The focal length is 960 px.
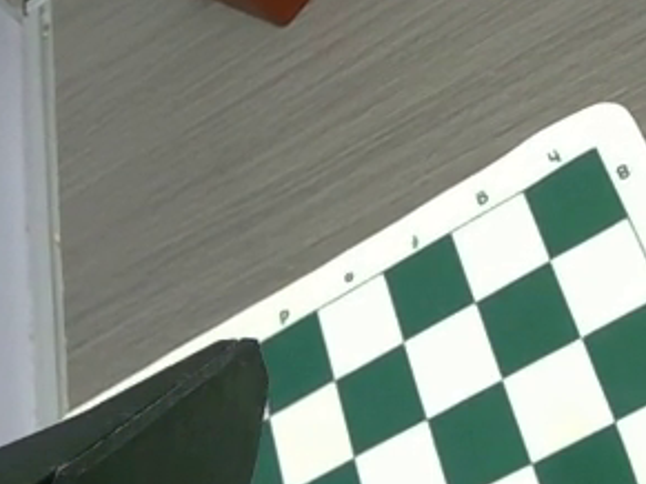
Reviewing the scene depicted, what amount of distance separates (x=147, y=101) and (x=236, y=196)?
10.5cm

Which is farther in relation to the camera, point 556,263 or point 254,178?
point 254,178

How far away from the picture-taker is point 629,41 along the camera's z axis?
0.40 m

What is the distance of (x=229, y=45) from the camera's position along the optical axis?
0.56m

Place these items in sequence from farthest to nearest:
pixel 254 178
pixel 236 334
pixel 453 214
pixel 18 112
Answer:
pixel 18 112, pixel 254 178, pixel 236 334, pixel 453 214

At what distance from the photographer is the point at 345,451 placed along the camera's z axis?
41.6 centimetres

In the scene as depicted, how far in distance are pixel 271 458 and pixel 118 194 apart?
19.6cm

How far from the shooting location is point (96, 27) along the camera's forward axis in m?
0.64

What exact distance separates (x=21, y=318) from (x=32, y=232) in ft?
0.17

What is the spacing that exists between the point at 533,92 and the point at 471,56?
0.04 meters

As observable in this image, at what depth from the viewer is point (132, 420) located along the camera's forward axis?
11.2cm

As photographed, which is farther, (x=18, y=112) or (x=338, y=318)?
(x=18, y=112)

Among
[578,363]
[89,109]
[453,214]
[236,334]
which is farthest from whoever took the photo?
[89,109]

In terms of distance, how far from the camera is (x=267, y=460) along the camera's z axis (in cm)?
43.9

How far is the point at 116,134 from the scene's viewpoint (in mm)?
586

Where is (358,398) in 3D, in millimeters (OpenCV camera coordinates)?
(17, 67, 421)

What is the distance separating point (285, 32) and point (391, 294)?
0.583 feet

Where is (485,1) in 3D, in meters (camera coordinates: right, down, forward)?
(0.078, -0.116, 0.458)

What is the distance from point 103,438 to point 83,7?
58.4 cm

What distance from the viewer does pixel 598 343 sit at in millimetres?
362

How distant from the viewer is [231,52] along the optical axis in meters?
0.55

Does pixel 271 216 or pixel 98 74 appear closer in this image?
pixel 271 216

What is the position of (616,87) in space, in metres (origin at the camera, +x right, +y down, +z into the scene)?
(0.125, -0.067, 0.398)
